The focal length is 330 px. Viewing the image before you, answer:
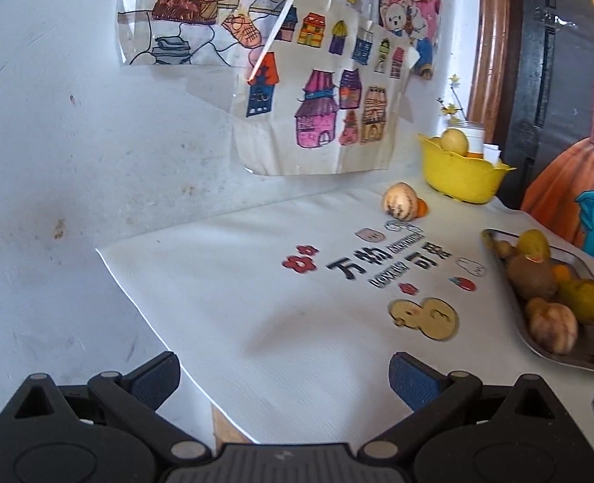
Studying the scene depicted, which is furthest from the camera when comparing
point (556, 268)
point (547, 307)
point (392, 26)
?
point (392, 26)

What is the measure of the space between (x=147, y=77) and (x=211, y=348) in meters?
0.249

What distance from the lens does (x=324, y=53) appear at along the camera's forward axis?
1.273 feet

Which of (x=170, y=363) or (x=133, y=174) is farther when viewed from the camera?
(x=133, y=174)

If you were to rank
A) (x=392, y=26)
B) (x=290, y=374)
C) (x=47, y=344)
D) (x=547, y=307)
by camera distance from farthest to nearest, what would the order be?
(x=392, y=26) > (x=47, y=344) > (x=547, y=307) > (x=290, y=374)

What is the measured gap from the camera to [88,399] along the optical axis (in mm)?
73

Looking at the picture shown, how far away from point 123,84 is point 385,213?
0.382 meters

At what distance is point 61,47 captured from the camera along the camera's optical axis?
0.613ft

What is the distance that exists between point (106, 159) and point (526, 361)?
1.367 feet

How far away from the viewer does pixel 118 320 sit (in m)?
0.333

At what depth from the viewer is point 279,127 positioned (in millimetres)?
396

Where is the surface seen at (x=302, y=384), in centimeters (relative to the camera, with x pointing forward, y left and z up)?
(18.3, -0.4, -8.5)

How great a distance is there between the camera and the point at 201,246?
311 mm

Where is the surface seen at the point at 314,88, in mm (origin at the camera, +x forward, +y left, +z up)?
(407, -25, 206)

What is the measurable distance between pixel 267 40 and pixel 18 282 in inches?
13.93

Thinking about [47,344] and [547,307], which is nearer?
[547,307]

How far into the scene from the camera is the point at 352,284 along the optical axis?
11.45 inches

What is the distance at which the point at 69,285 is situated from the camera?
0.276 m

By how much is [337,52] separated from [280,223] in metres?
0.256

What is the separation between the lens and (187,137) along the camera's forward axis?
32.0cm

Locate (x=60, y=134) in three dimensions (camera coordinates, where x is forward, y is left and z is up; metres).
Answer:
(0.221, 0.204, 0.100)

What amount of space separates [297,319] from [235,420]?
97 millimetres

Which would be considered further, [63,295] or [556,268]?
[556,268]
